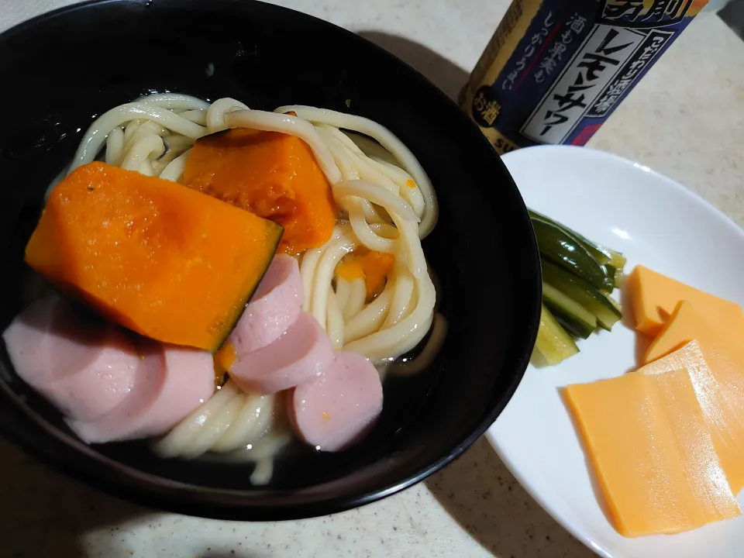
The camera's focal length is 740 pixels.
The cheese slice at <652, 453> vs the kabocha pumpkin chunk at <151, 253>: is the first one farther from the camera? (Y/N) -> Y.
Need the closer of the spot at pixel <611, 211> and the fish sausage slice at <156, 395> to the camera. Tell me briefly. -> The fish sausage slice at <156, 395>.
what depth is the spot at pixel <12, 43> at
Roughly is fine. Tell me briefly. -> 236 mm or so.
